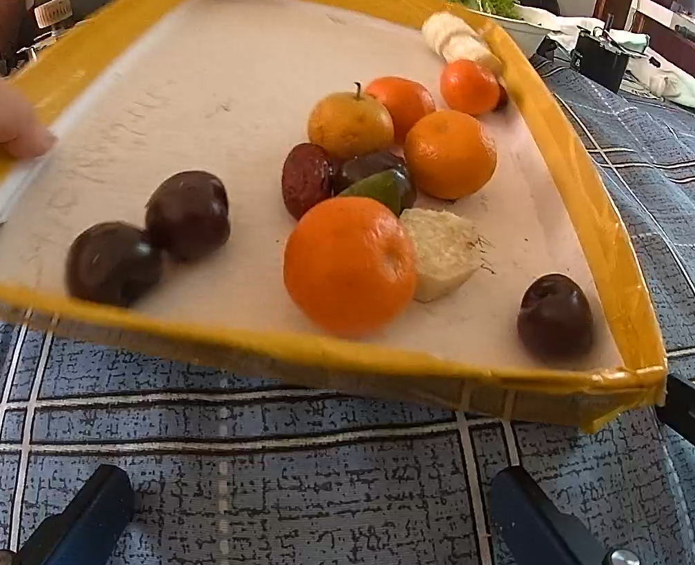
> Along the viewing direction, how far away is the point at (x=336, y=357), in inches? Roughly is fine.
3 in
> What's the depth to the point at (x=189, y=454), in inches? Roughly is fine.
4 in
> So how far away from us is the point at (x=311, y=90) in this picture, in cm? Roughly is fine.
21 cm
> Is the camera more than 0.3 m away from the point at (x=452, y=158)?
no
